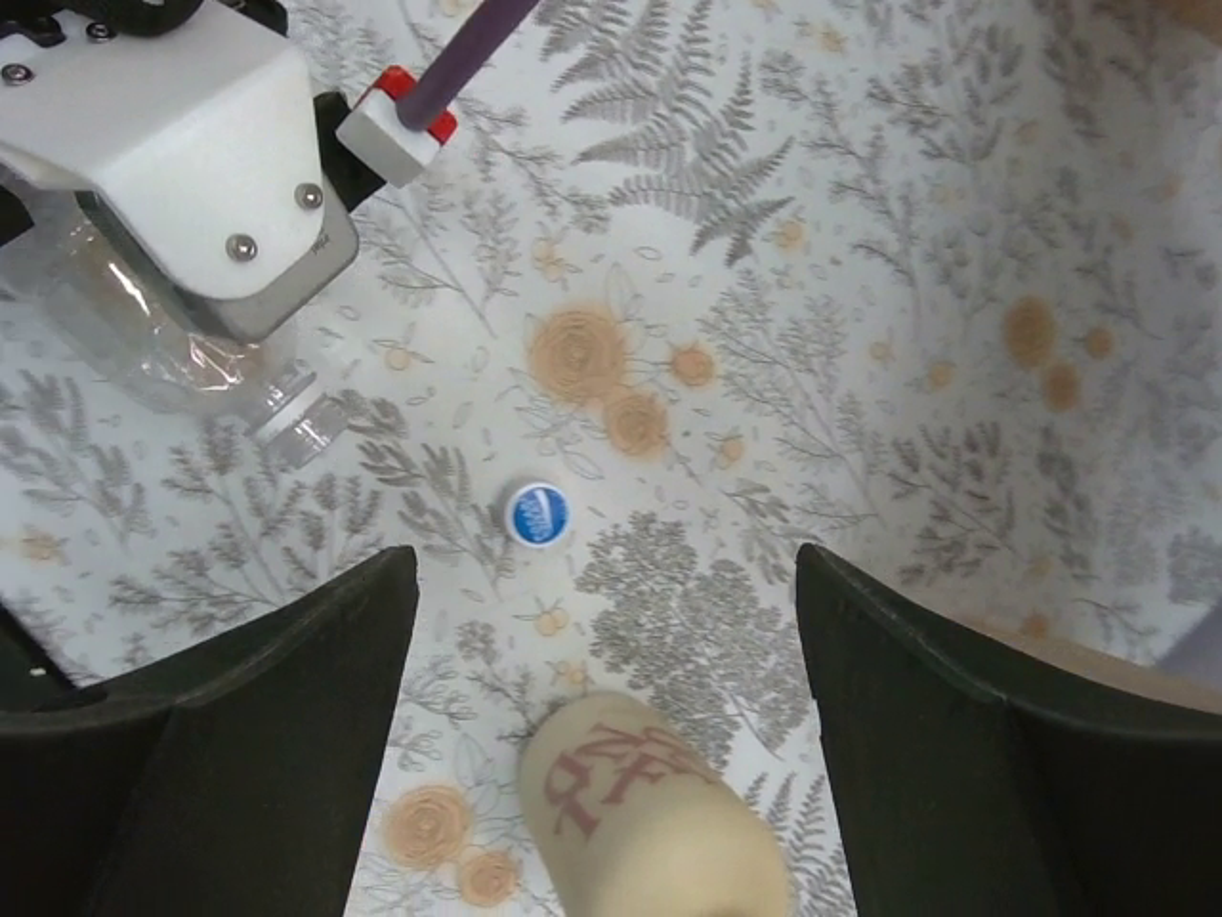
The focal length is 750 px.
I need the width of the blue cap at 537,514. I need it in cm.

It's about 2.7 centimeters across.

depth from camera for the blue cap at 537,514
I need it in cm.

Approximately 32.0 centimeters.

